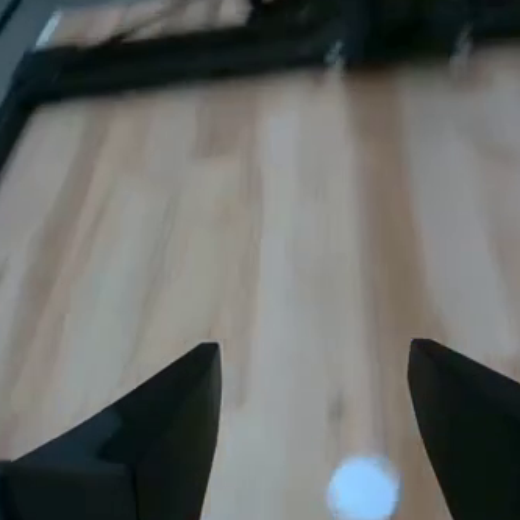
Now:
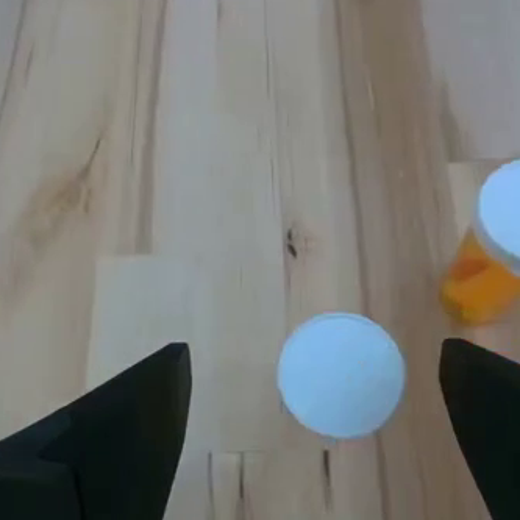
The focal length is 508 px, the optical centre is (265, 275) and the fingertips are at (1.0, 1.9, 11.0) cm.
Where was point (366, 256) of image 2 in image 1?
[384, 420]
